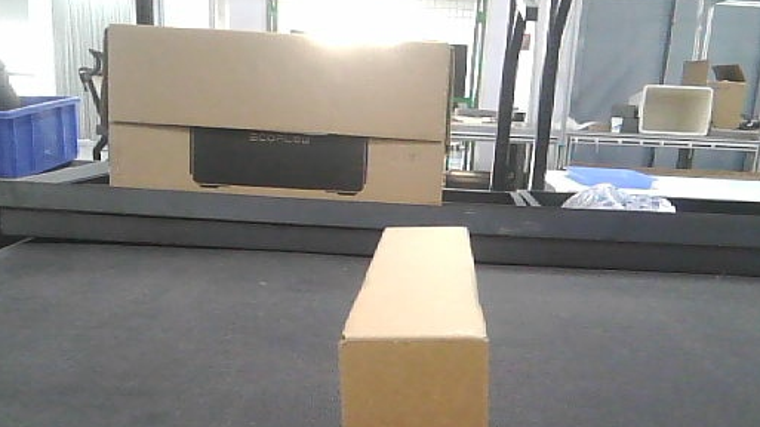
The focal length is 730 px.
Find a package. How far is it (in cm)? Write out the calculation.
Position in the image: (215, 110)
Edges: (108, 104), (448, 124)
Size in pixels = √((448 - 108)² + (124 - 104)²) = 341 px
Physical size ≈ 47.0 cm
Distance = focal length · physical size / size in pixels = 730 · 47.0 / 341 = 100.6 cm
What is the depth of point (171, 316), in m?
0.744
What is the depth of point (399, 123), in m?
1.016
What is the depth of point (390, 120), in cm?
101.5
